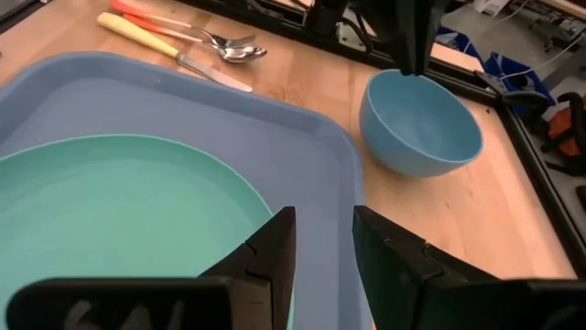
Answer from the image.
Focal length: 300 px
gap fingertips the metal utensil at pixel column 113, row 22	41.3 centimetres
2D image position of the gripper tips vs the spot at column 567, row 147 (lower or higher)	lower
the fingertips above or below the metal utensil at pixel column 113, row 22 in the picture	below
